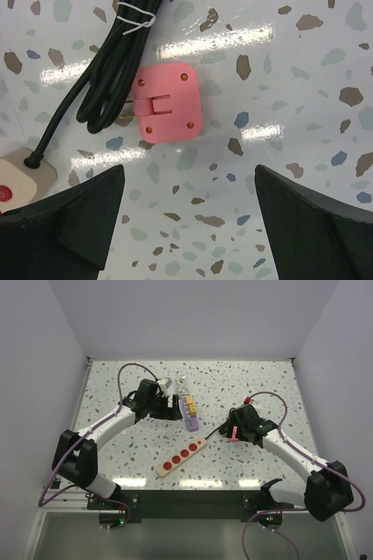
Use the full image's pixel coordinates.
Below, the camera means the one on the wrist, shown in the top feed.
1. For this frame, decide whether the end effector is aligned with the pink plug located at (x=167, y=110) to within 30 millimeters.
yes
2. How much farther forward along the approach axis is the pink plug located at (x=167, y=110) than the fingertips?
around 6.4 centimeters
